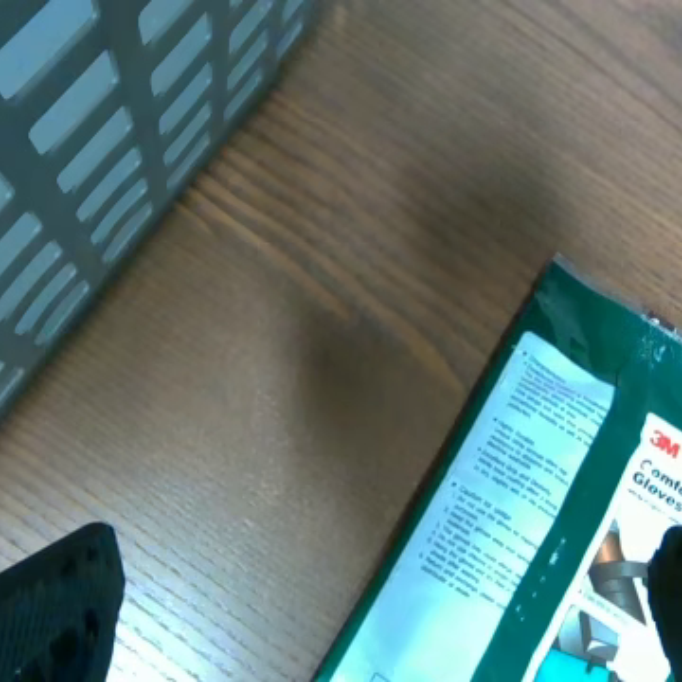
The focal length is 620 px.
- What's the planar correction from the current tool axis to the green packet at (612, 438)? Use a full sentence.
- The alignment correction needed for the green packet at (612, 438) in the gripper frame is 10.6 centimeters right and 9.0 centimeters down.
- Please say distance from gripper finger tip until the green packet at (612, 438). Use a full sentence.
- The gap from the gripper tips to the green packet at (612, 438) is around 21.3 centimeters.
